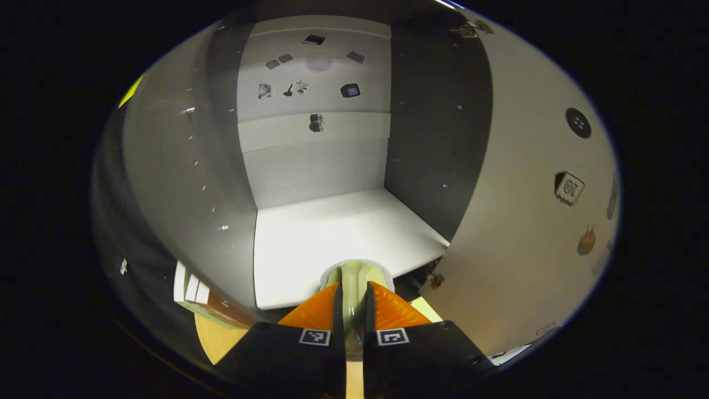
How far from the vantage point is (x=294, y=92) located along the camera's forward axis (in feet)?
1.059

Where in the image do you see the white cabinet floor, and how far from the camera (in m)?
[333,232], 0.356 m

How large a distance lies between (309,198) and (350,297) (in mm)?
393

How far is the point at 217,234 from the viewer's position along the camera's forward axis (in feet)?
0.519

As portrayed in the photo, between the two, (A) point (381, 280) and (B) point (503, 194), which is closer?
(A) point (381, 280)

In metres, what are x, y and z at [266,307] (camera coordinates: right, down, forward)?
(-0.126, 0.172, 0.190)

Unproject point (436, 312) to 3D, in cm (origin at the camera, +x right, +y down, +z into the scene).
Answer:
(21.6, 32.3, 33.7)

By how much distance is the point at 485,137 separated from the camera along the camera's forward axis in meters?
0.196

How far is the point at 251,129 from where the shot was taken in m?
0.322

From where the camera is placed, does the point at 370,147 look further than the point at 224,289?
Yes

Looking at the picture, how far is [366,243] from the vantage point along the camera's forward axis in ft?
1.079

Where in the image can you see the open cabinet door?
(532, 222)

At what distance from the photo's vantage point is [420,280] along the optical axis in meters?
0.403

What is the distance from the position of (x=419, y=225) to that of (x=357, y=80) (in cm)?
43.7

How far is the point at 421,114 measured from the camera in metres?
0.319

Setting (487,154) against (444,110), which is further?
(444,110)

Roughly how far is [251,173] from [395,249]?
0.376 m

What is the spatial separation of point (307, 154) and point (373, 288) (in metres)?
0.377

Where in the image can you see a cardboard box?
(205, 302)

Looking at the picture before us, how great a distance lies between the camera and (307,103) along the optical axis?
1.146 feet
